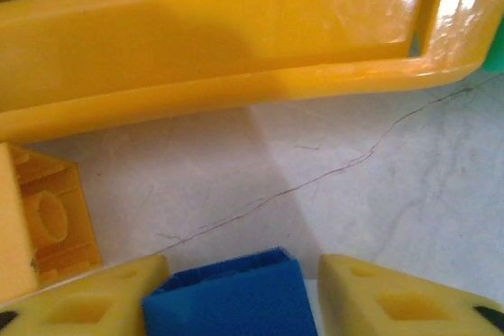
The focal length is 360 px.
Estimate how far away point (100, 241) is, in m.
0.099
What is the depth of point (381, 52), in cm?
6.9
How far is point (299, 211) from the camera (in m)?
0.100
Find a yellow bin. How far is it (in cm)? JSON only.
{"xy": [208, 31], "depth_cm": 6.5}
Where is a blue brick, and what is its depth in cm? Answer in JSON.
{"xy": [227, 305], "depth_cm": 6.6}
